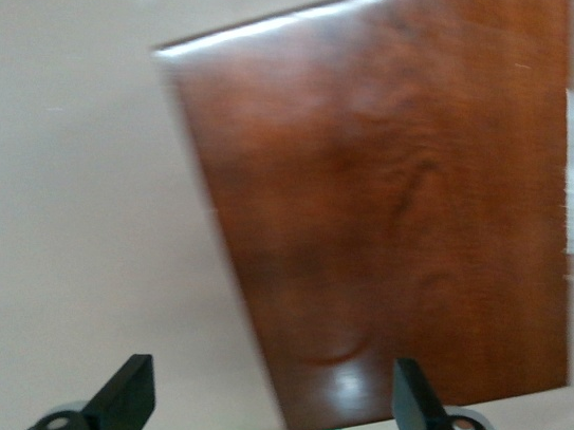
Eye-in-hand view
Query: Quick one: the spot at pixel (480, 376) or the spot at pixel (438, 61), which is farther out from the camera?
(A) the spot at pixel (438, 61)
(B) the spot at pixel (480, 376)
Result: (B)
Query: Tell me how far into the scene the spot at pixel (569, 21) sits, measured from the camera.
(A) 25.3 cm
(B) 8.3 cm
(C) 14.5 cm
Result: (A)
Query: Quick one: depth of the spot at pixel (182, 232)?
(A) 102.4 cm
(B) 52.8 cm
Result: (B)
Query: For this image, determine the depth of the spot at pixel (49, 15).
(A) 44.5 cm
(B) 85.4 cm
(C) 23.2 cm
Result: (A)
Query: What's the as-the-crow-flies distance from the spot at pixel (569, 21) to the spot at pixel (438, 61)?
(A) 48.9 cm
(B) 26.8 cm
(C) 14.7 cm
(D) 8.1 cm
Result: (D)
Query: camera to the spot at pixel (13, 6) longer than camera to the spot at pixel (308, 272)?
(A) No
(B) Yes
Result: (B)
